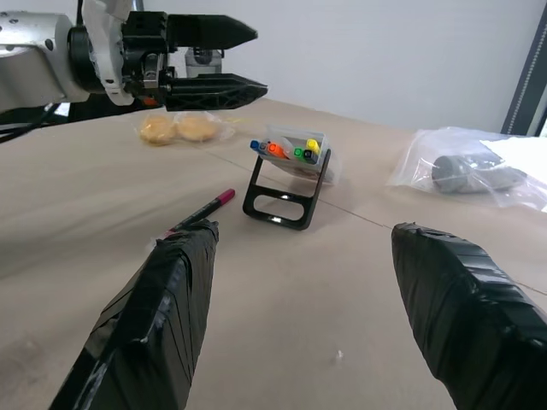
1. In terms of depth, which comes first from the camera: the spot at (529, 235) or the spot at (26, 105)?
spot at (26, 105)
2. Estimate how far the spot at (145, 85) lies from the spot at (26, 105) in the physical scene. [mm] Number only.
88
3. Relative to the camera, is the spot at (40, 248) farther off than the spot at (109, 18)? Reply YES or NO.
YES.
